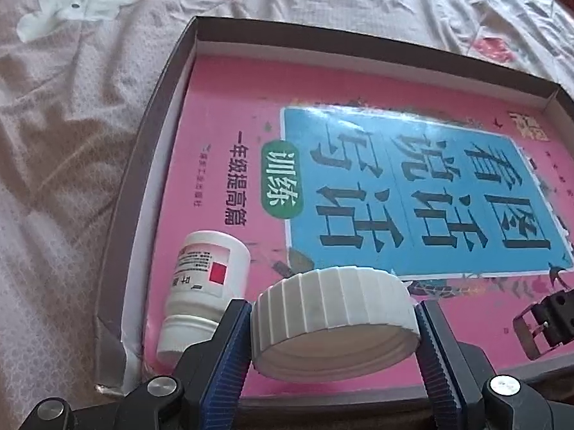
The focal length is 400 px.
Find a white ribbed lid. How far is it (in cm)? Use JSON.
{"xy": [334, 319], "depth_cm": 9.1}
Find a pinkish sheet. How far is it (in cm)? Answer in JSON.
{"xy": [23, 165], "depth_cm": 16.1}
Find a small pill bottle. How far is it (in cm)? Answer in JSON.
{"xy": [203, 287], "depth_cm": 12.1}
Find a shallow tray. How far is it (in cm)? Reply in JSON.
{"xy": [376, 56], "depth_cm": 26.4}
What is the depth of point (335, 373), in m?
0.113
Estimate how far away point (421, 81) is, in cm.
28.1
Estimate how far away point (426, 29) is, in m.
0.363
